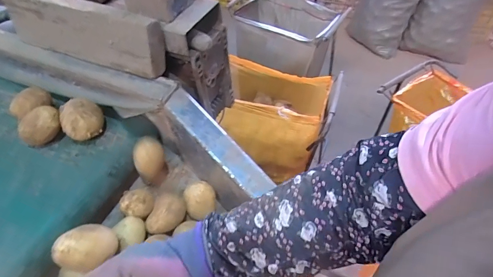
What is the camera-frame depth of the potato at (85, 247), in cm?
39.9
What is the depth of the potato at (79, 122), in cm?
47.6
